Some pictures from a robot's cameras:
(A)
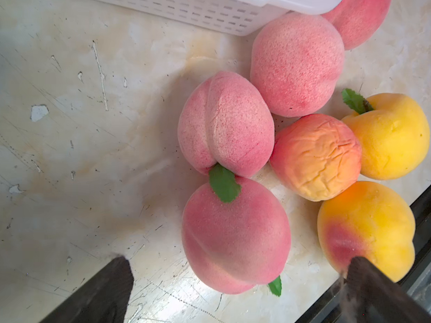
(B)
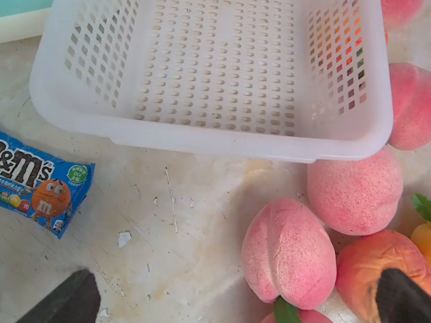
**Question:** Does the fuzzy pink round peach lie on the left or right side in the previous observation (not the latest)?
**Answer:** right

